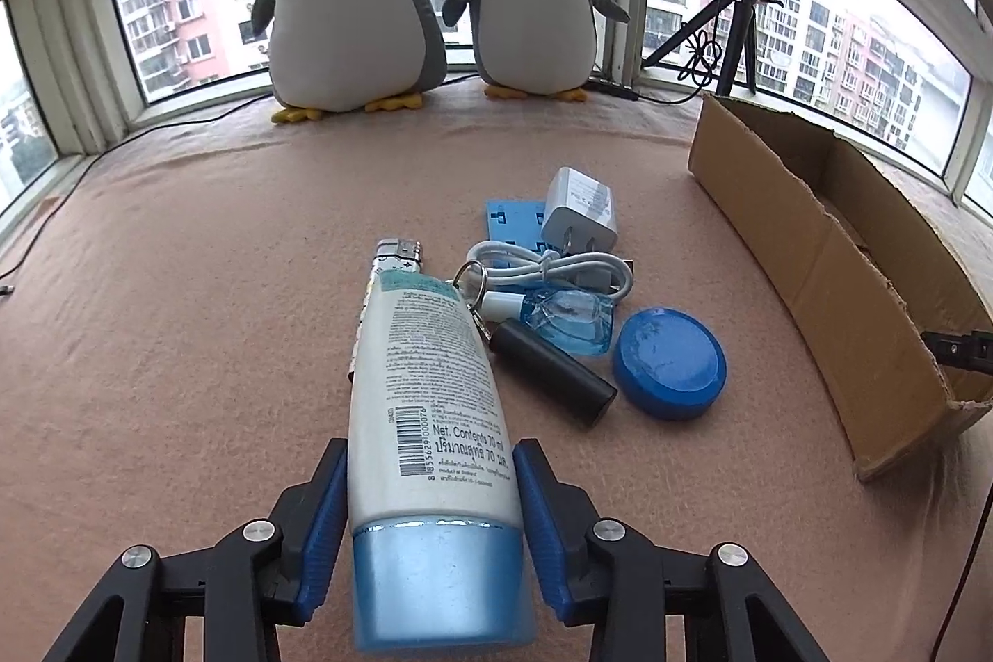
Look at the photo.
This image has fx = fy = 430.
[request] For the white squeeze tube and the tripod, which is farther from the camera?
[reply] The tripod, it's more distant.
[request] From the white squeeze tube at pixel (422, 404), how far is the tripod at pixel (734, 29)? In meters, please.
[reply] 0.477 m or so.
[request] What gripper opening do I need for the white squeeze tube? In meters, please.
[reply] Best guess: 0.041 m.
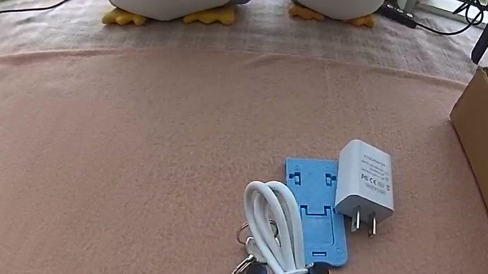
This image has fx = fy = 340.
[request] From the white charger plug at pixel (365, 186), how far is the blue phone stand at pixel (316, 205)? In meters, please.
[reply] 0.034 m or so.
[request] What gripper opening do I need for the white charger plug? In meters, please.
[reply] Best guess: 0.038 m.
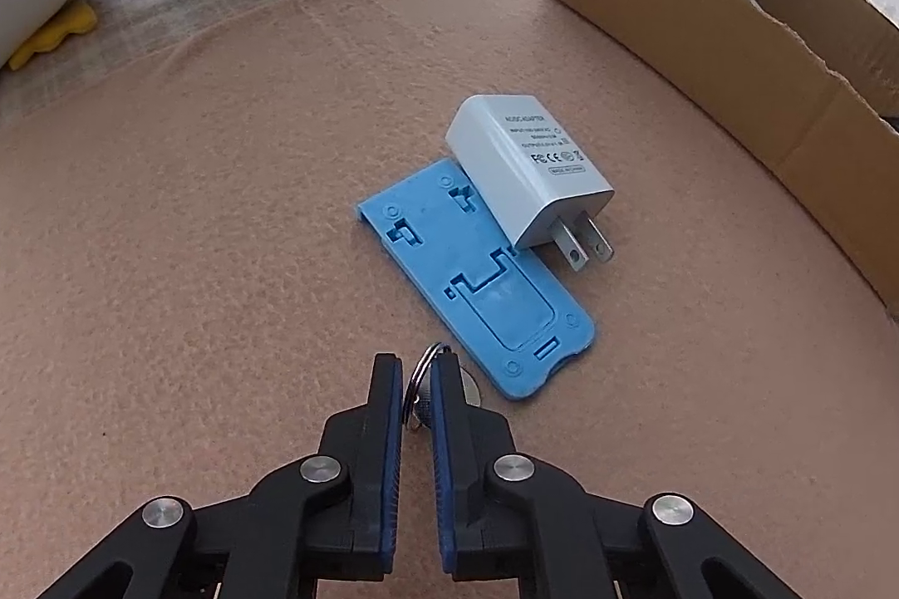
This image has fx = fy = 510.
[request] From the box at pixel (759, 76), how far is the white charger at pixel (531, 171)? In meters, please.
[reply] 0.120 m or so.
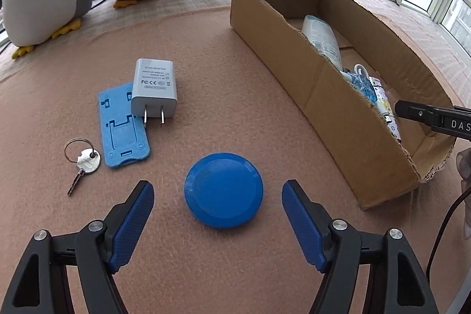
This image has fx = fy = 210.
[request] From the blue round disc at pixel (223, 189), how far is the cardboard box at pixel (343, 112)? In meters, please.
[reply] 0.091 m or so.
